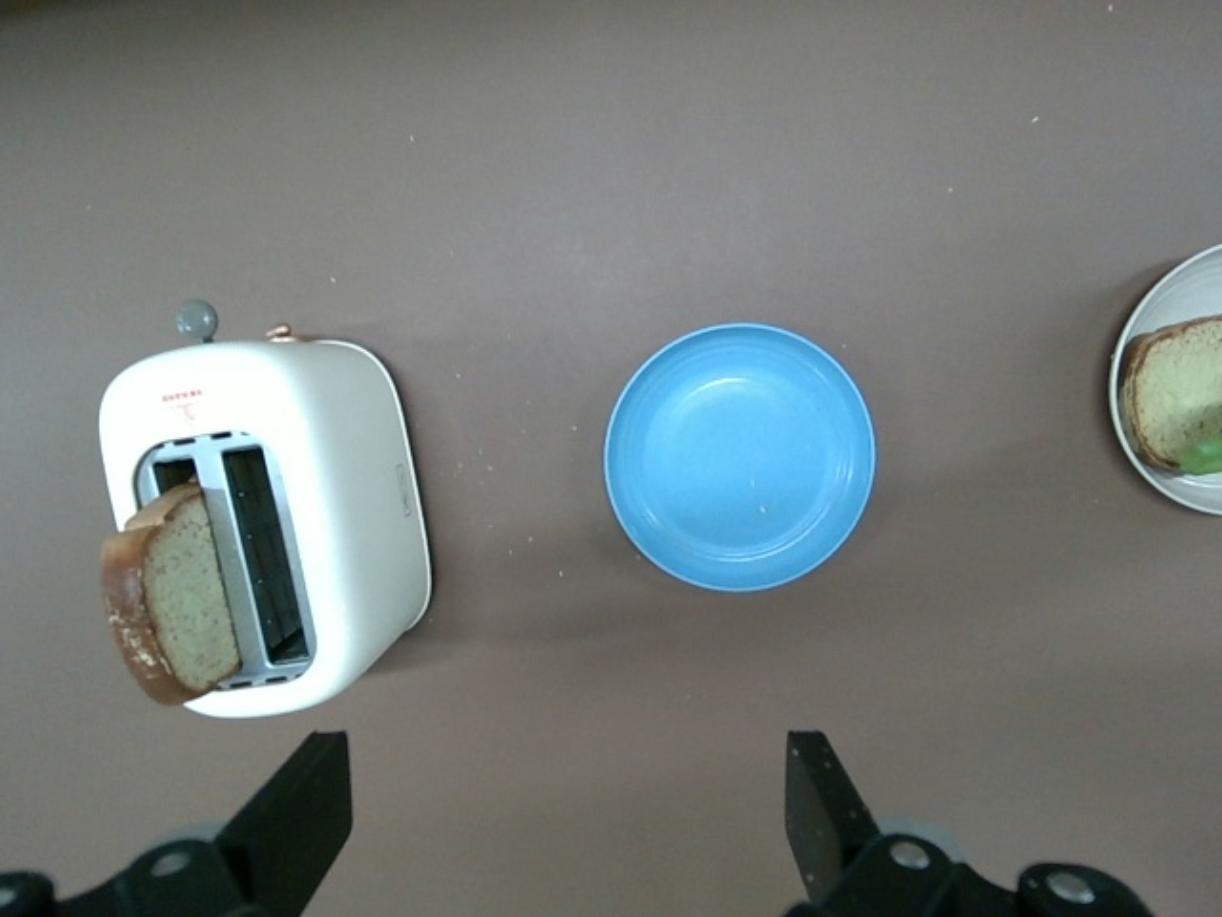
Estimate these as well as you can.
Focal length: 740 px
**Would you mind estimating how wide the blue plate at pixel (739, 455) is?
[A] 61.9 cm
[B] 20.0 cm
[C] 35.1 cm**
B

**Which is at less depth: the blue plate at pixel (739, 455) or the white toaster at pixel (352, 440)?
[A] the blue plate
[B] the white toaster**
B

**Roughly how far is the blue plate at pixel (739, 455) from the white toaster at pixel (352, 440) in the actual scene?
[A] 42.8 cm
[B] 27.7 cm**
B

